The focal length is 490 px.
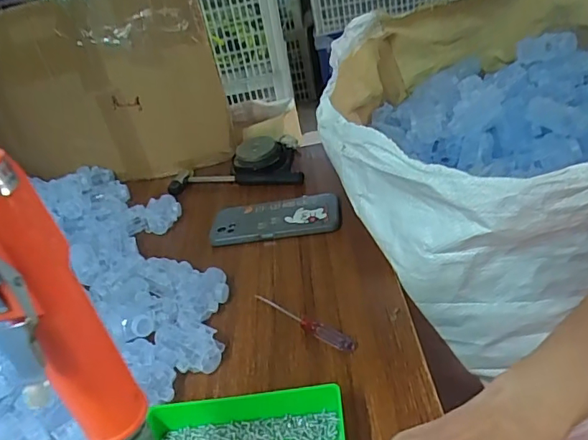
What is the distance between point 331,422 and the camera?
361 mm

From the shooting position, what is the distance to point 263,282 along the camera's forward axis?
1.789 ft

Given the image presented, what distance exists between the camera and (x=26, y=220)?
0.202 m

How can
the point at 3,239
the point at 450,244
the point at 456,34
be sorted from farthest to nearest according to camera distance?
the point at 456,34
the point at 450,244
the point at 3,239

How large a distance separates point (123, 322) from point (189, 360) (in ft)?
0.258

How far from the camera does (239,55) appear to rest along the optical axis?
1.927 metres

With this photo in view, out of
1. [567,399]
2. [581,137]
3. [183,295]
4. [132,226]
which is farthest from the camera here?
[132,226]

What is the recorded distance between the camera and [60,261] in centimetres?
22.0

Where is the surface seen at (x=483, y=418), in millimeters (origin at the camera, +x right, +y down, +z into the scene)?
(111, 117, 294)

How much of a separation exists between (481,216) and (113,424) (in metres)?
0.318

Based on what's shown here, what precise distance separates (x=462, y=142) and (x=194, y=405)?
0.446 m

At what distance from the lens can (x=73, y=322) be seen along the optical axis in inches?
8.72

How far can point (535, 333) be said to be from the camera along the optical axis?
19.60 inches

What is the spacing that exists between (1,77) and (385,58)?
22.86 inches

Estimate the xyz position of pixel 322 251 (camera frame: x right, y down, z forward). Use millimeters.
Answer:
(32, 37, 567)

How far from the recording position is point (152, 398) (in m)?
0.407

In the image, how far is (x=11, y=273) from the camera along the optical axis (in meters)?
0.190

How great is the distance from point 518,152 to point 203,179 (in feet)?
1.426

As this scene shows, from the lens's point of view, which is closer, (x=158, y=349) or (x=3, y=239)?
(x=3, y=239)

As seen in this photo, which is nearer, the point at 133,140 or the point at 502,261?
the point at 502,261

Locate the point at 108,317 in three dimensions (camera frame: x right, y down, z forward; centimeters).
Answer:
(-18.4, 9.7, 48.1)

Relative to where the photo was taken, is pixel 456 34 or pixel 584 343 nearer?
pixel 584 343

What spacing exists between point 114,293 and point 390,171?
12.48 inches
